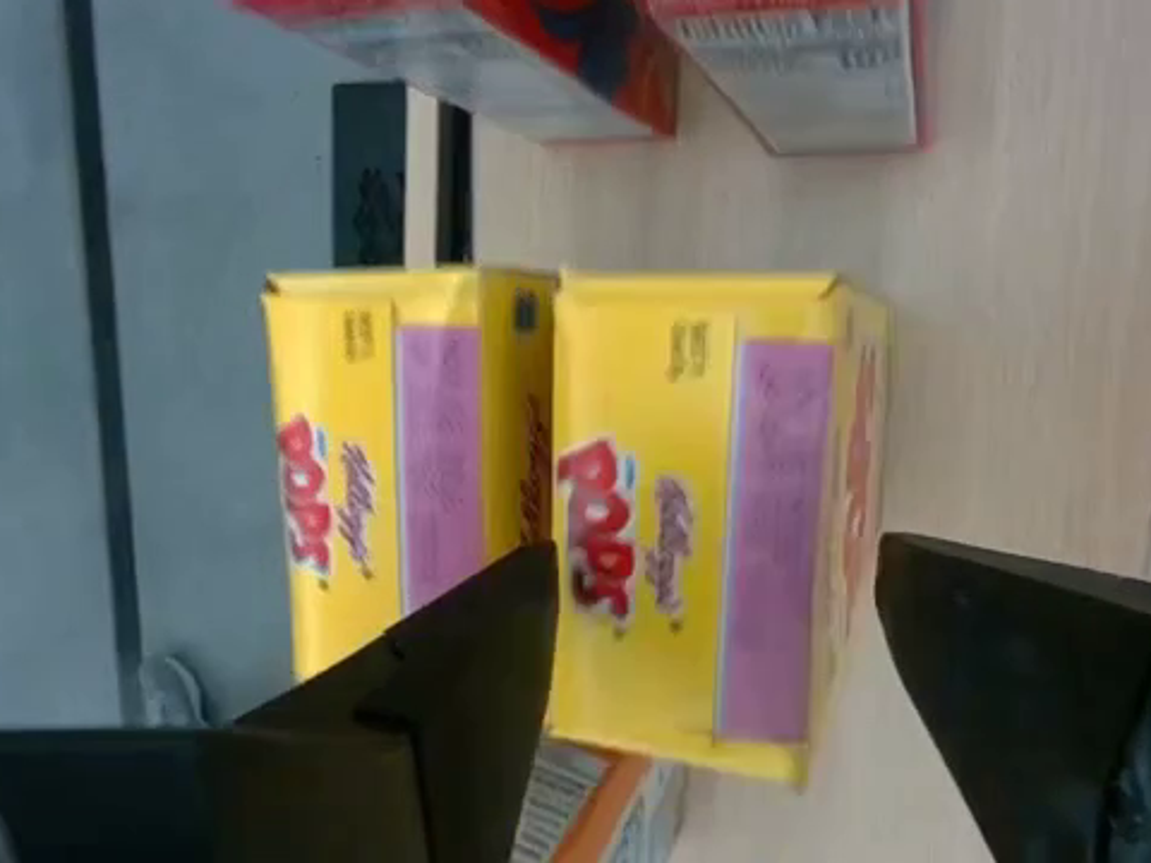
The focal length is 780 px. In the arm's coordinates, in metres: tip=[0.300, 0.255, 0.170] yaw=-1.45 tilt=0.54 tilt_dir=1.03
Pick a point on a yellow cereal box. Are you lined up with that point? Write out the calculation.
Yellow cereal box: pixel (706, 518)
Going straight down, the gripper lands at: (714, 574)
Offset right in the image ≈ 0.002 m
Offset up in the image ≈ 0.009 m
Image right, in the arm's axes = (cos(yaw), sin(yaw)) = (cos(-1.45), sin(-1.45)) = (0.121, -0.993)
Image up, in the arm's axes = (-sin(yaw), cos(yaw)) = (0.993, 0.121)
Move = offset right · image right + offset up · image up = 0.002 · (0.121, -0.993) + 0.009 · (0.993, 0.121) = (0.009, -0.001) m
Goal = tip + move = (0.300, 0.255) + (0.009, -0.001) = (0.309, 0.254) m
Length of the move = √(0.009² + (-0.001)²) = 0.009 m
Lined up (within 0.02 m)? 0.009 < 0.02, so yes
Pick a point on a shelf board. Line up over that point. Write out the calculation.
Shelf board: pixel (1020, 286)
Going straight down, the gripper lands at: (714, 574)
Offset right in the image ≈ 0.040 m
Offset up in the image ≈ 0.056 m
Image right, in the arm's axes = (cos(yaw), sin(yaw)) = (cos(-1.45), sin(-1.45)) = (0.121, -0.993)
Image up, in the arm's axes = (-sin(yaw), cos(yaw)) = (0.993, 0.121)
Move = offset right · image right + offset up · image up = 0.040 · (0.121, -0.993) + 0.056 · (0.993, 0.121) = (0.060, -0.033) m
Goal = tip + move = (0.300, 0.255) + (0.060, -0.033) = (0.360, 0.222) m
Length of the move = √(0.060² + (-0.033)²) = 0.068 m
Lined up before the move (within 0.02 m)? 0.068 ≥ 0.02, so no
